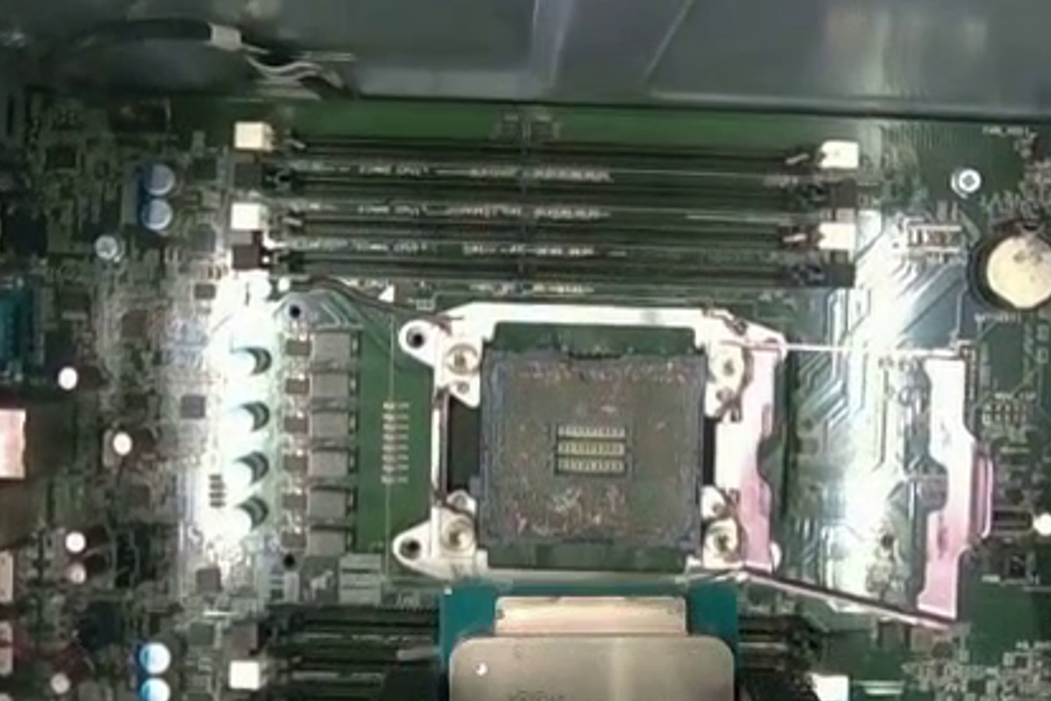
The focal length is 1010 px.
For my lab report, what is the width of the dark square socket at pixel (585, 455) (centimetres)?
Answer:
5.8 cm
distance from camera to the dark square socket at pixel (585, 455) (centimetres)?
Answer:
I'd say 26.8 cm.
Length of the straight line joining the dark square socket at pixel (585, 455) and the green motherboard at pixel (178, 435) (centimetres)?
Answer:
That's roughly 10.9 cm.
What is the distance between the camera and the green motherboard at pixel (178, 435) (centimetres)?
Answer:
The green motherboard at pixel (178, 435) sits about 26.9 cm away.
